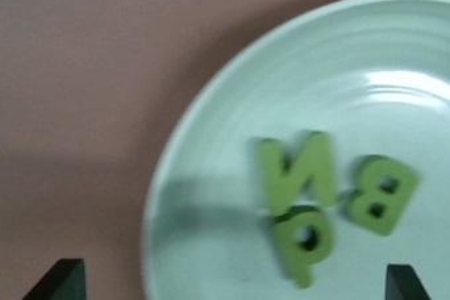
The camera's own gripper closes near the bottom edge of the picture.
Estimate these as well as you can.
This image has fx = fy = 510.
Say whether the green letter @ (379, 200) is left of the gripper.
no
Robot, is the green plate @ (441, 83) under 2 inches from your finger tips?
no
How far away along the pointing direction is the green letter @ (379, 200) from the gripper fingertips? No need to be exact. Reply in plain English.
Projected onto the approach axis, the distance from the fingertips to the green letter @ (379, 200) comes to 2 inches.
